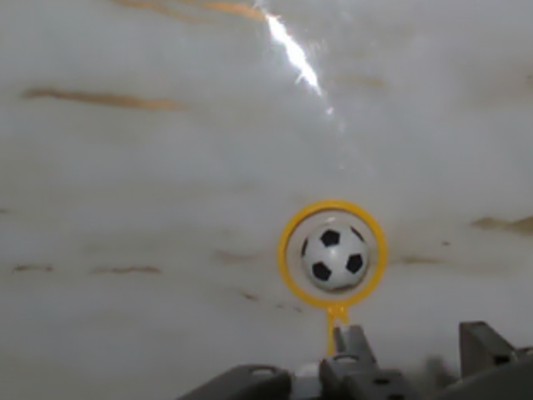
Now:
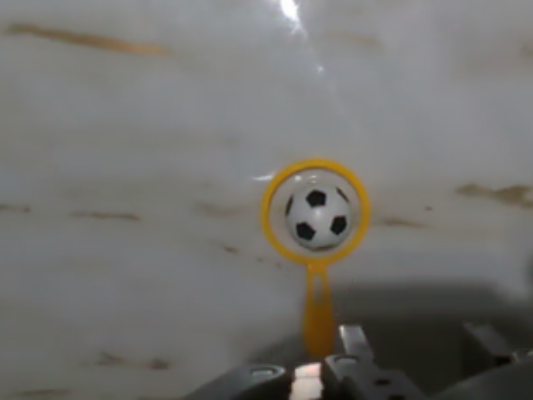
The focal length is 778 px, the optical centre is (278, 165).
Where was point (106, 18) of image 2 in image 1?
[119, 77]
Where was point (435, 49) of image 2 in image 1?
[440, 85]
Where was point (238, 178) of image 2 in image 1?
[254, 224]
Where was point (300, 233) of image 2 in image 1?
[317, 274]
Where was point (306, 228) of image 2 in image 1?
[322, 268]
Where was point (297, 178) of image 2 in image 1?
[312, 219]
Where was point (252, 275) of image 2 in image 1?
[273, 321]
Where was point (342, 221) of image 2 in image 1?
[358, 259]
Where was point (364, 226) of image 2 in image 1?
[382, 266]
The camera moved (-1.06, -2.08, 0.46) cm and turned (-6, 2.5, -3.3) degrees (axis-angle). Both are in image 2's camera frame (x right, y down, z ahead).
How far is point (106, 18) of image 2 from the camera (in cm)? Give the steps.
Match in image 1: (119, 77)
Lens distortion: small
Without the rotation = (119, 77) rotated by (6, -2.5, 3.3) degrees = (88, -18)
Disparity in y = -18 − 18 = -36 px
Pixels from centre = -18 − 165 = -183 px
Depth = (focal length × move down − pixels from centre × move ahead) / disparity = (778 × (-2.08) − (-183) × 0.46) / (-36) = (-1618.24 − (-84.18)) / (-36) = -1534.06 / (-36) = 42.6 cm
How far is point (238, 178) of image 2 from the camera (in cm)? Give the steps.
Match in image 1: (254, 224)
Lens distortion: small
Without the rotation = (254, 224) rotated by (6, -2.5, 3.3) degrees = (219, 140)
Disparity in y = 140 − 178 = -38 px
Pixels from centre = 140 − 165 = -25 px
Depth = (focal length × move down − pixels from centre × move ahead) / disparity = (778 × (-2.08) − (-25) × 0.46) / (-38) = (-1618.24 − (-11.5)) / (-38) = -1606.74 / (-38) = 42.3 cm
